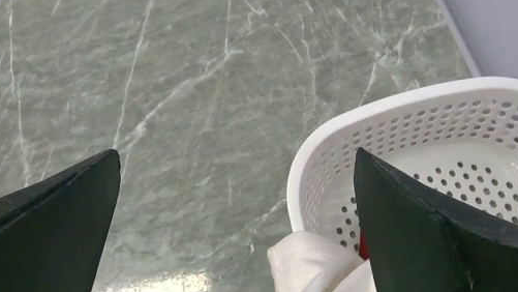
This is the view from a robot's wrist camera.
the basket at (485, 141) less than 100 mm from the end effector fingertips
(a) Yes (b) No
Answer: b
